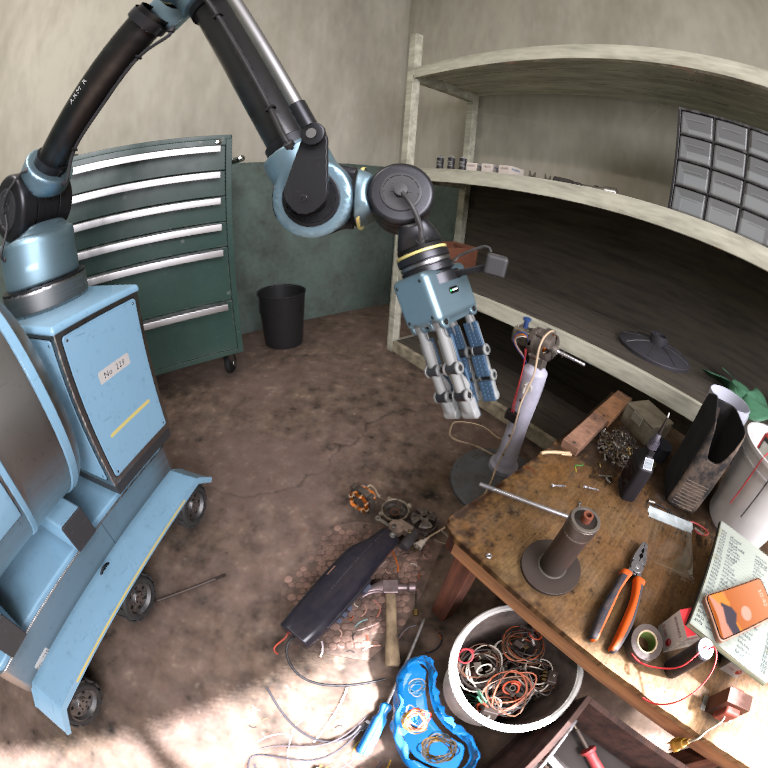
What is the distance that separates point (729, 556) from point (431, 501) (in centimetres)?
74.9

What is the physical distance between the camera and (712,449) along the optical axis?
0.50 metres

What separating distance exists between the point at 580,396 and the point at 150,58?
242.0 cm

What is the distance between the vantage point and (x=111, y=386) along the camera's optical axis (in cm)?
52.1

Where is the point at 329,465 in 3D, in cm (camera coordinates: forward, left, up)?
(103.5, 16.4, -24.5)

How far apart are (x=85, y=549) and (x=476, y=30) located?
2.41 meters

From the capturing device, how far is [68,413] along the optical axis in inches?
17.82

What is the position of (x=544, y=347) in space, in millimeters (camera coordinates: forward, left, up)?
(779, -381, 87)

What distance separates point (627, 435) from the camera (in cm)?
67.3

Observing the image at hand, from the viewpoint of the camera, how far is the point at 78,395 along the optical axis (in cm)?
44.2

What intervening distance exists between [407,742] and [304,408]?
1.08 metres

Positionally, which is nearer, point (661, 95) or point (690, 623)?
point (690, 623)

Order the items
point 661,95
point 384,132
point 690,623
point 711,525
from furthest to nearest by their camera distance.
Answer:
point 384,132
point 661,95
point 711,525
point 690,623

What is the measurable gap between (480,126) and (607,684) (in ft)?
6.46

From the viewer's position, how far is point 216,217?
104.4 cm

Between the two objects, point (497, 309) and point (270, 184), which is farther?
point (270, 184)

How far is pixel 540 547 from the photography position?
0.45m

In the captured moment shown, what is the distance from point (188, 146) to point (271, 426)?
101.1 cm

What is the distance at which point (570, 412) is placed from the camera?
124.7 centimetres

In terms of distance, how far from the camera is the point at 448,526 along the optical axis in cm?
48.9

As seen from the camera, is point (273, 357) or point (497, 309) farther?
point (273, 357)

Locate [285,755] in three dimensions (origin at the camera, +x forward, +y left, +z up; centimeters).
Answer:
(35.8, 17.4, -65.8)

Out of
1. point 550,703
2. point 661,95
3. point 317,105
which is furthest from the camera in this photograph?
point 317,105
